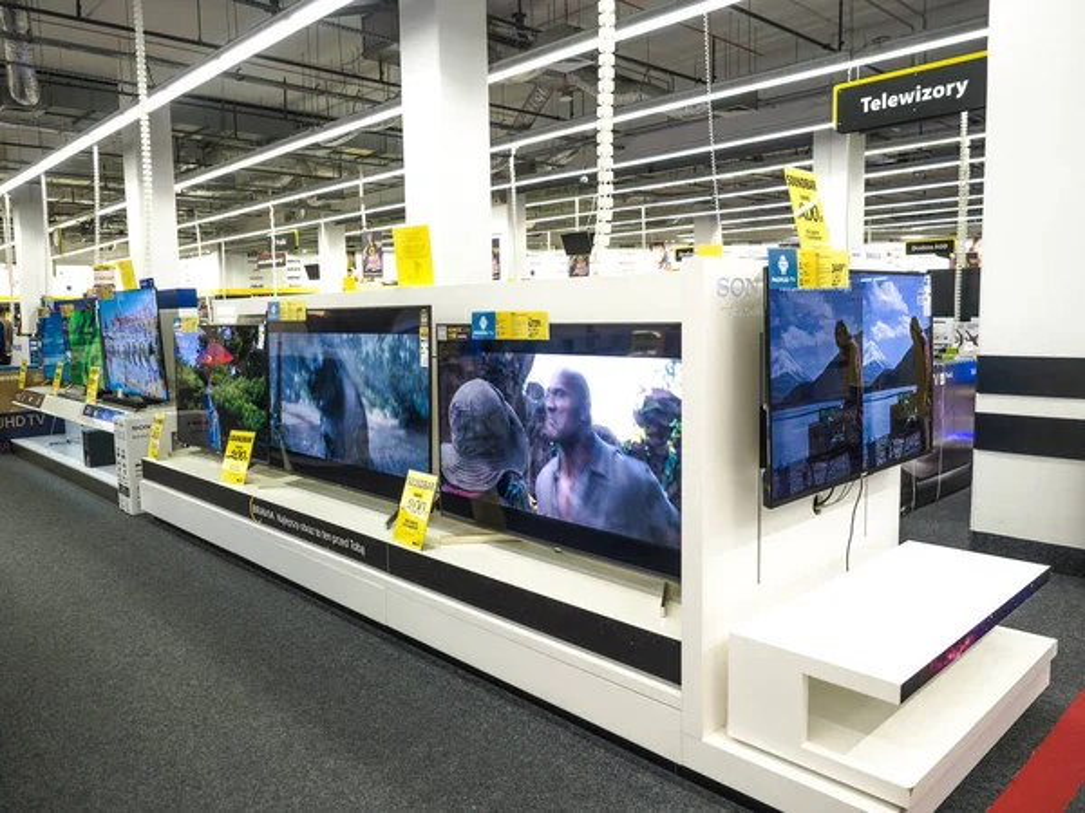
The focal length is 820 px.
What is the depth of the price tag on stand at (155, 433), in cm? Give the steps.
Edge pixels: (158, 412), (154, 460)
Physical size ≈ 31.1 cm
Size in pixels = √((158 − 154)² + (460 − 412)²) = 48 px
Depth = focal length × physical size / size in pixels = 820 × 31.1 / 48 = 531.3 cm
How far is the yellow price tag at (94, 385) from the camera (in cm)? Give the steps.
Edge pixels: (95, 366), (90, 403)
Physical size ≈ 30.3 cm
Size in pixels = √((95 − 90)² + (403 − 366)²) = 37 px
Depth = focal length × physical size / size in pixels = 820 × 30.3 / 37 = 671.5 cm
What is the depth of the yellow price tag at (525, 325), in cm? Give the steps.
Edge pixels: (495, 325), (549, 325)
Physical size ≈ 18.8 cm
Size in pixels = 549 − 495 = 54 px
Depth = focal length × physical size / size in pixels = 820 × 18.8 / 54 = 285.5 cm
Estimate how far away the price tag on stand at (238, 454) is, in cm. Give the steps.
Edge pixels: (242, 430), (231, 484)
Physical size ≈ 30.1 cm
Size in pixels = √((242 − 231)² + (484 − 430)²) = 55 px
Depth = focal length × physical size / size in pixels = 820 × 30.1 / 55 = 448.8 cm
